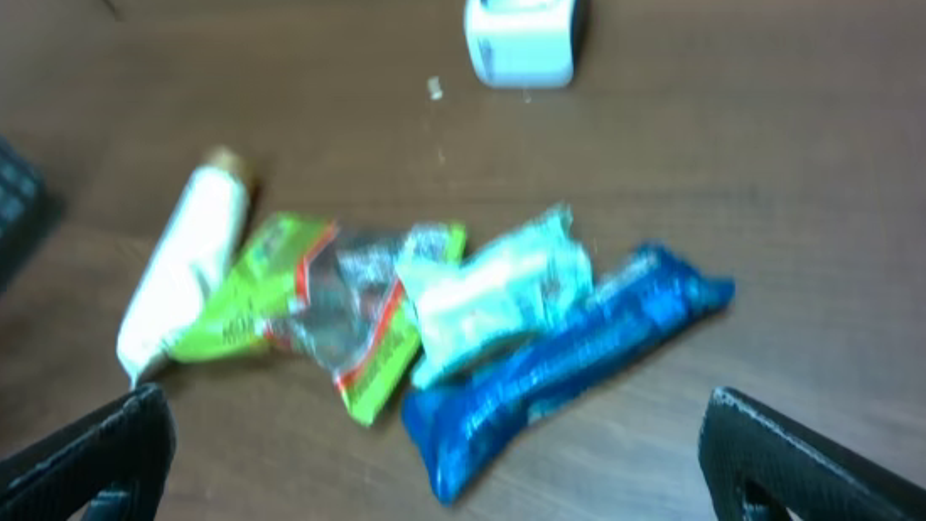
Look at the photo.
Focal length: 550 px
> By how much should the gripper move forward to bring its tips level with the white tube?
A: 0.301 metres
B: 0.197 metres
A: 0.301 metres
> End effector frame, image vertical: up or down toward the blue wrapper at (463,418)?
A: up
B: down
B: down
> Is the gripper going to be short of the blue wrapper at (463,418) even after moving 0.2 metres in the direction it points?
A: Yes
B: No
B: No
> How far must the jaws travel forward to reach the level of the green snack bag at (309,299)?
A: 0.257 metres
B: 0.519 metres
A: 0.257 metres
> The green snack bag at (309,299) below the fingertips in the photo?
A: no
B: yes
A: no
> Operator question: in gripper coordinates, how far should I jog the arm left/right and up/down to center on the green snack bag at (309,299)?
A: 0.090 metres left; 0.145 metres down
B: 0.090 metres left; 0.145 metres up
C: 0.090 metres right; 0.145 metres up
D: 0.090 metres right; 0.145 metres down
A: 0.090 metres left; 0.145 metres down
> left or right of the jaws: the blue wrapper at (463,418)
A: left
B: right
B: right
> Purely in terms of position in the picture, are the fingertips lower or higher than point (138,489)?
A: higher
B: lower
A: higher
